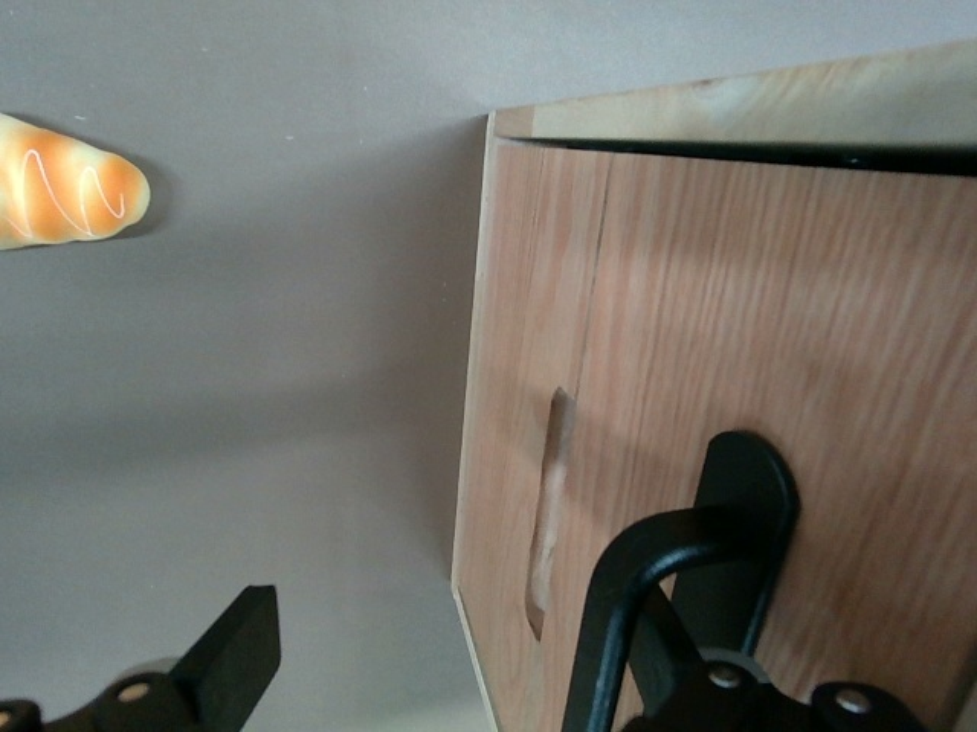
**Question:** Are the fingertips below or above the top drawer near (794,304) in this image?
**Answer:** In the image, the fingertips are below the top drawer near (794,304).

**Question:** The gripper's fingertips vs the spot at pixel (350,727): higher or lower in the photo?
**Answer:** The gripper's fingertips are higher in the photo.

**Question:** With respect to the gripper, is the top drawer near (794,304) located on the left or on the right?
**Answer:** I'd say right.

